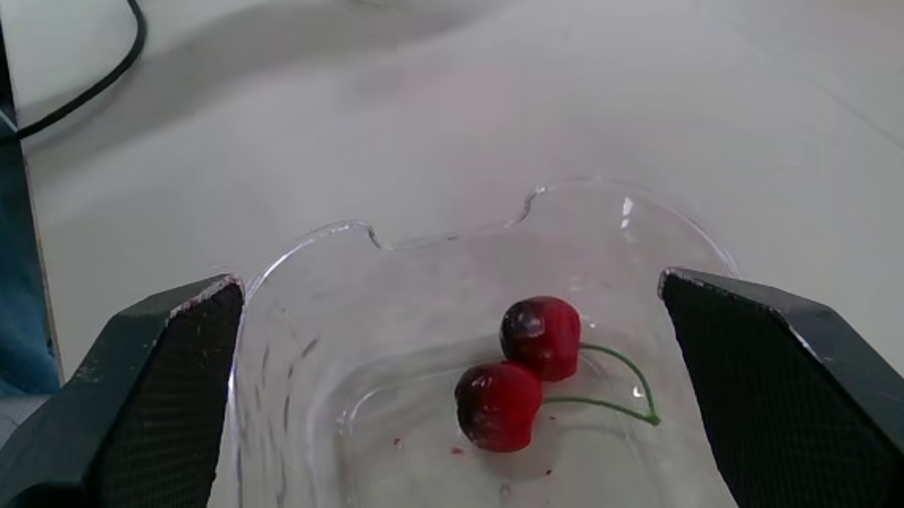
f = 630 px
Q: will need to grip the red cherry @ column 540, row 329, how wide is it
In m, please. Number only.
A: 0.028
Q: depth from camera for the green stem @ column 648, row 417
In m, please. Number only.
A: 0.223
